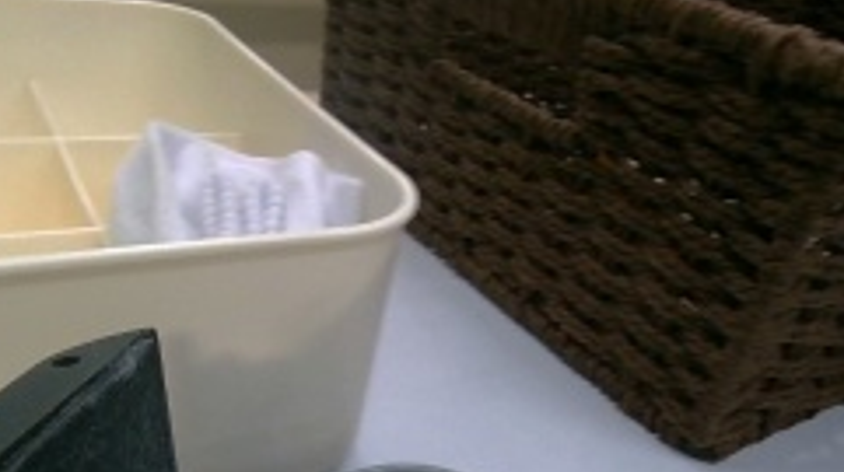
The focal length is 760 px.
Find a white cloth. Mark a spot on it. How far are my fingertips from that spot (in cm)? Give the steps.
Where the fingertips would meet: pixel (536, 358), depth ≈ 11.2 cm
White cloth: pixel (197, 190), depth ≈ 18.8 cm
Forward = object depth - fingertip depth = 18.8 - 11.2 = 7.6 cm
Right of the fingertips ≈ -7.7 cm
Down from the fingertips ≈ -4.0 cm
Total distance = √(forward² + right² + down²) = √(7.6² + (-7.7)² + (-4.0)²) = 11.5 cm
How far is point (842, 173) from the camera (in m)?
0.177
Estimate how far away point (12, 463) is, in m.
0.061
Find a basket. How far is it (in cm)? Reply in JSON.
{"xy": [782, 162], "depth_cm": 18.6}
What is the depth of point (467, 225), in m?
0.298
